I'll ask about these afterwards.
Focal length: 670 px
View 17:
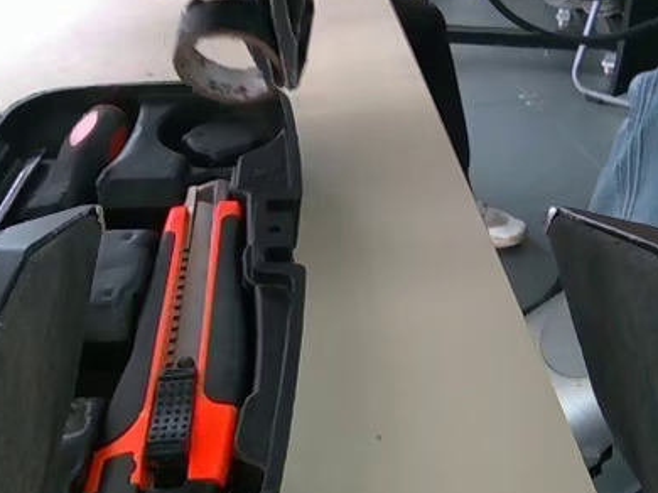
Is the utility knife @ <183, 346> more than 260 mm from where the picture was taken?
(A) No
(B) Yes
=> A
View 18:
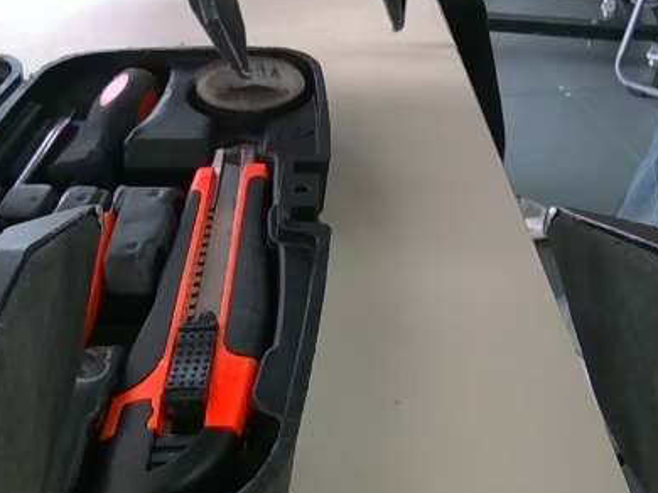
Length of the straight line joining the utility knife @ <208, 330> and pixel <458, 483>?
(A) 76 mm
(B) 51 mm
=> A
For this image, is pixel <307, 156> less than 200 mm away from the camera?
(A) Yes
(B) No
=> B
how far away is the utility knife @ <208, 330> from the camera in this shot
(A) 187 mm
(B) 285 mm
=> A
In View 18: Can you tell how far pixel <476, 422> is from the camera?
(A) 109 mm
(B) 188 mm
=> B
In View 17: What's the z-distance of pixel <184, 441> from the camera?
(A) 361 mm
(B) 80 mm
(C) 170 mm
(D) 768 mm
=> C
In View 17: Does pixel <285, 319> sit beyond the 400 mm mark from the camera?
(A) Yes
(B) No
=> B
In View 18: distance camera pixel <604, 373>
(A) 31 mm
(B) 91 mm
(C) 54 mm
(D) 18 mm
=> B
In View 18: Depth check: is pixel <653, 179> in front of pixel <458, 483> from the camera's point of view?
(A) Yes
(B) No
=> B
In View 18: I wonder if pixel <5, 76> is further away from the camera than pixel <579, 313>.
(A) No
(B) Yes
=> B
